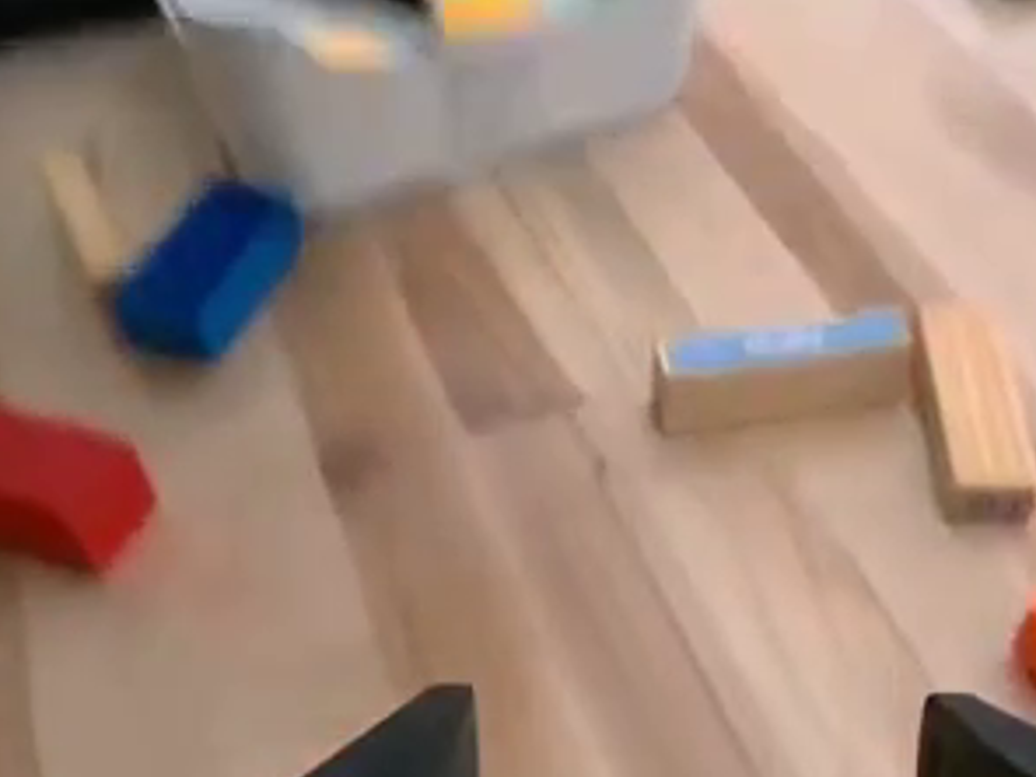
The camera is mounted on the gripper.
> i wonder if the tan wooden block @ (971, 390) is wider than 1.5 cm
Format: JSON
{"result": true}
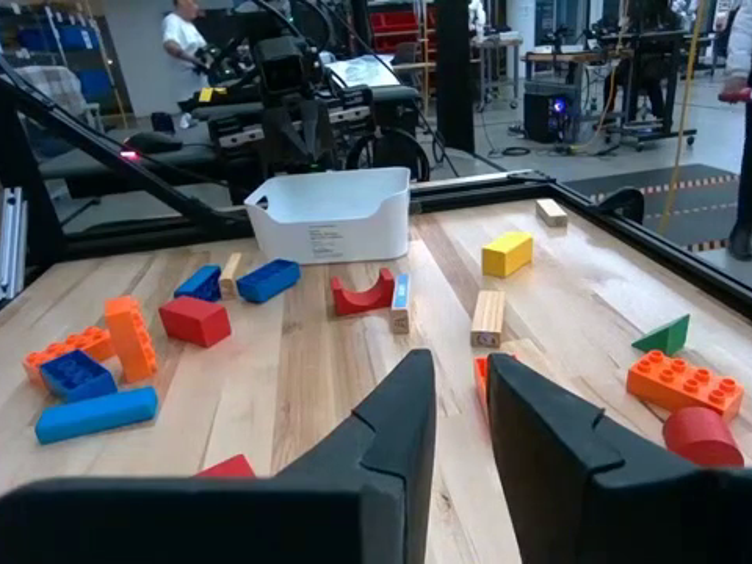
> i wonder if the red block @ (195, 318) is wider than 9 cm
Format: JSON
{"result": false}
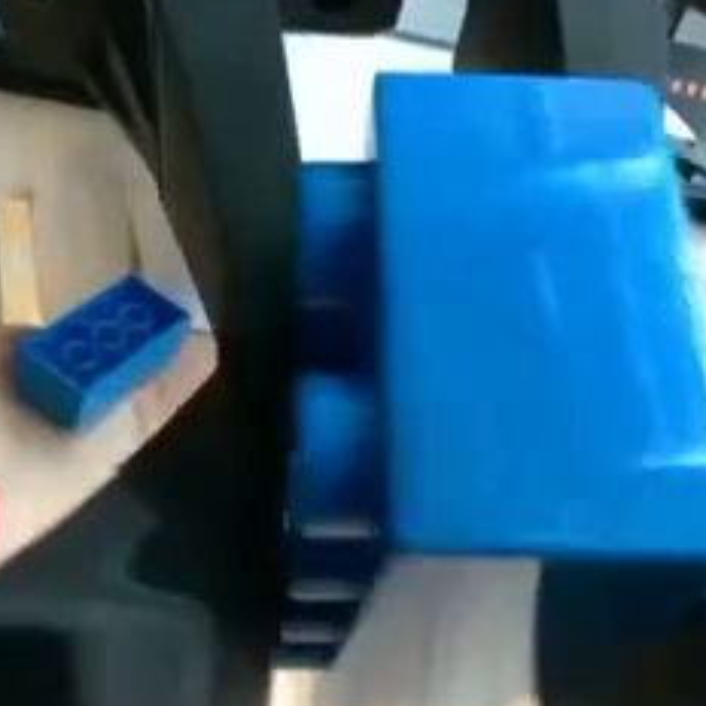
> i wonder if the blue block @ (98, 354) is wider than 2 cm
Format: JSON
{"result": true}
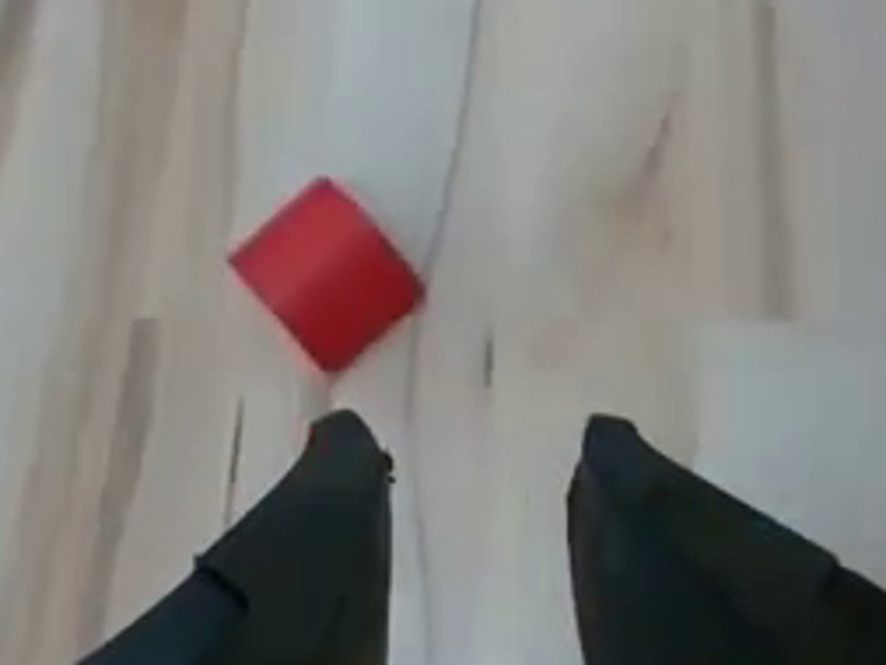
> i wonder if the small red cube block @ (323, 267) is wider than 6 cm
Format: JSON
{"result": false}
